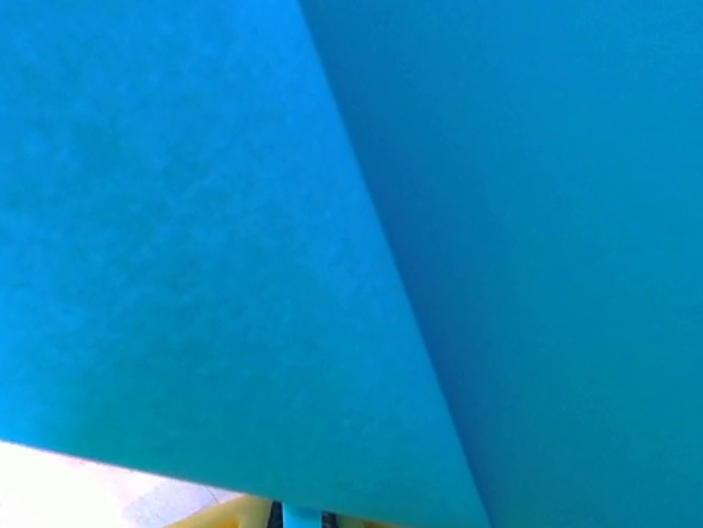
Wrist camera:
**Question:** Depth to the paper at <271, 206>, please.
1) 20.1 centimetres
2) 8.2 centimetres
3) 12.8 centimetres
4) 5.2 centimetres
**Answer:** 4

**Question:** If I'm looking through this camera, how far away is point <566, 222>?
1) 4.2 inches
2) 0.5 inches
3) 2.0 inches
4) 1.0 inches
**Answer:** 3

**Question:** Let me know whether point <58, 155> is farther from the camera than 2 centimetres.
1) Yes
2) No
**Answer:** 1

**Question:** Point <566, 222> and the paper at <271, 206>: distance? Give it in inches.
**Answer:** 1.0 inches

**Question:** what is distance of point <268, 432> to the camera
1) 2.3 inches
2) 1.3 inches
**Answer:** 1

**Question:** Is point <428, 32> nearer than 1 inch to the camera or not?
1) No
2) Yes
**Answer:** 1

